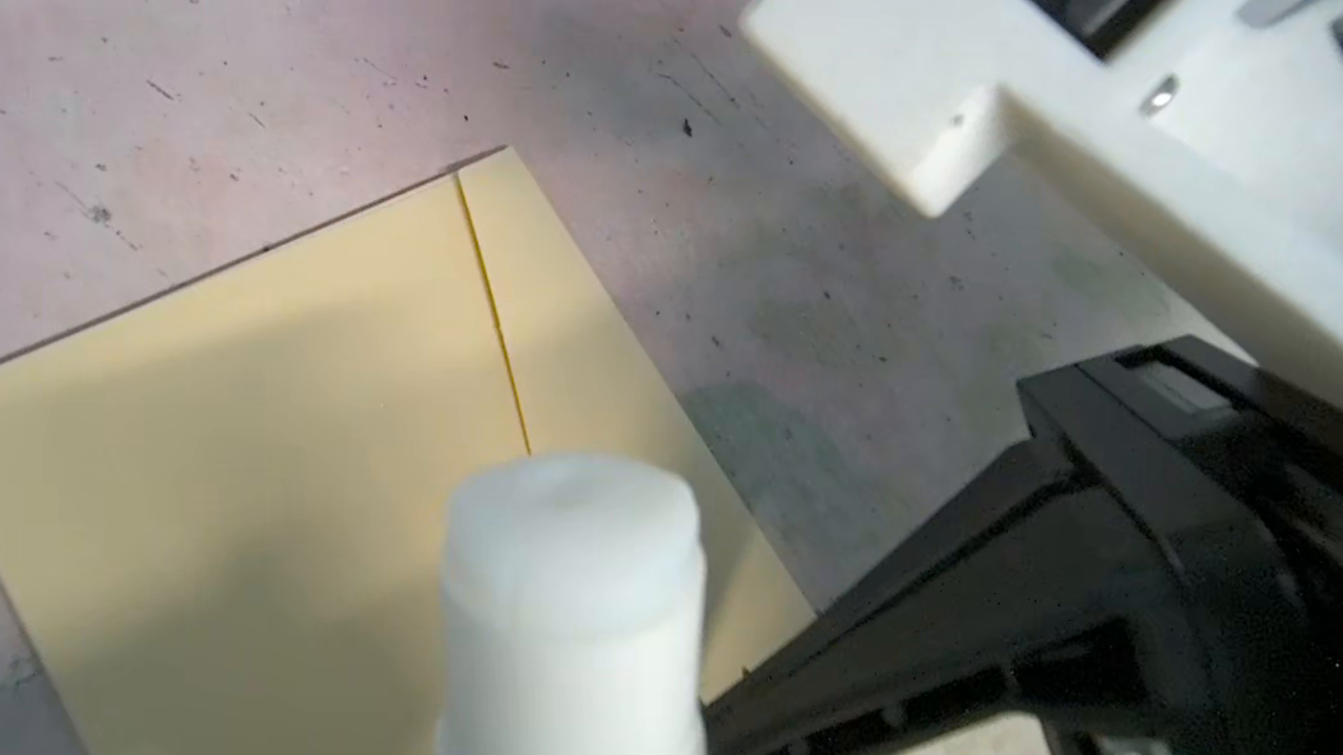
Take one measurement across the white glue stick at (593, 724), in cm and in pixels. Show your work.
Real size ≈ 2.2 cm
Edges: (440, 724), (702, 724)
Apparent size = 702 - 440 = 262 px
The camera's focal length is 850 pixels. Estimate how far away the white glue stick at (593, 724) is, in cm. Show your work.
Depth = focal length * real size / apparent size = 850 * 2.2 / 262 = 7.1 cm
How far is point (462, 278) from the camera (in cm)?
16.4
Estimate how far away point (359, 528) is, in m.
0.137
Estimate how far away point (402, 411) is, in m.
0.148
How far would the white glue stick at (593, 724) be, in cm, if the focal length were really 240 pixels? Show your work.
Depth = focal length * real size / apparent size = 240 * 2.2 / 262 = 2.0 cm
